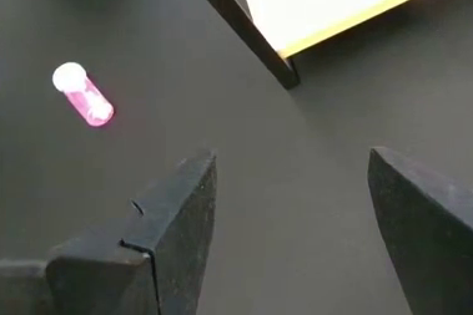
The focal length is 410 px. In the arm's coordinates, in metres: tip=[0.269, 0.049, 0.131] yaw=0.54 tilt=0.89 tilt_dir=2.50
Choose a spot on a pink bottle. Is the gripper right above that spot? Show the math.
Pink bottle: pixel (73, 84)
Spot straight below the gripper: (387, 234)
Gap right in the image ~ -0.233 m
Gap up in the image ~ 0.129 m
Image right, in the arm's axes = (cos(yaw), sin(yaw)) = (cos(0.54), sin(0.54)) = (0.858, 0.514)
Image up, in the arm's axes = (-sin(yaw), cos(yaw)) = (-0.514, 0.858)
Move = gap right * image right + gap up * image up = -0.233 * (0.858, 0.514) + 0.129 * (-0.514, 0.858) = (-0.266, -0.009) m
Goal = tip + move = (0.269, 0.049) + (-0.266, -0.009) = (0.003, 0.040) m
Length of the move = sqrt((-0.266)**2 + (-0.009)**2) = 0.266 m
Lined up (within 0.02 m)? 0.266 >= 0.02, so no
